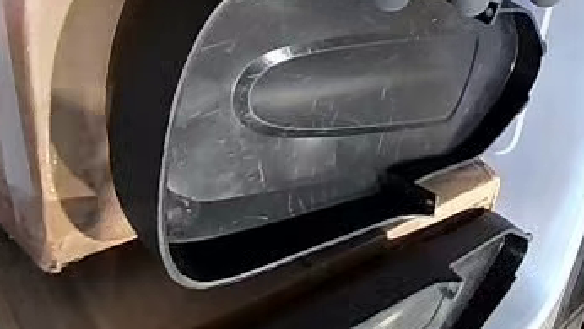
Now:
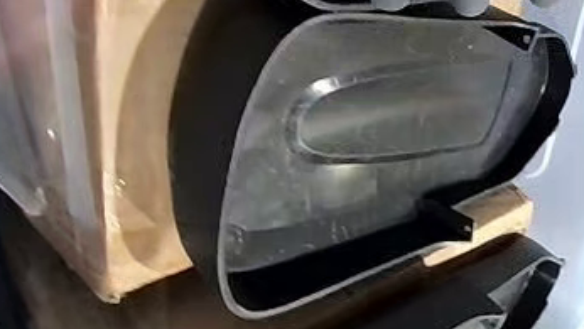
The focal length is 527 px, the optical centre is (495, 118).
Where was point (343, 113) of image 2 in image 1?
[298, 85]
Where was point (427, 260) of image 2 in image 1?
[390, 233]
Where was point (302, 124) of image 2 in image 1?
[253, 94]
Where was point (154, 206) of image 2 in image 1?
[94, 175]
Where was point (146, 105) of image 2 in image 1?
[81, 71]
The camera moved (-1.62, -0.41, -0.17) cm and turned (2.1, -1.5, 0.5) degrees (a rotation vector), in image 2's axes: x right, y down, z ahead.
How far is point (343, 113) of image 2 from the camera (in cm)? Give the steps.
Same point in image 1: (298, 85)
Lens distortion: small
Corrected for the turn = (298, 85) rotated by (-2.1, 1.5, -0.5) degrees = (314, 106)
Disparity in x = 314 - 343 = -29 px
Pixels from centre = 314 - 495 = -181 px
Depth = (focal length · move right - pixels from centre · move ahead) / disparity = (527 · (-1.62) - (-181) · (-0.17)) / (-29) = (-853.74 - 30.77) / (-29) = -884.51 / (-29) = 30.5 cm
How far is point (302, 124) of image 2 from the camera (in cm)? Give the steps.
Same point in image 1: (253, 94)
Lens distortion: small
Corrected for the turn = (253, 94) rotated by (-2.1, 1.5, -0.5) degrees = (270, 116)
Disparity in x = 270 - 302 = -32 px
Pixels from centre = 270 - 495 = -225 px
Depth = (focal length · move right - pixels from centre · move ahead) / disparity = (527 · (-1.62) - (-225) · (-0.17)) / (-32) = (-853.74 - 38.25) / (-32) = -891.99 / (-32) = 27.9 cm
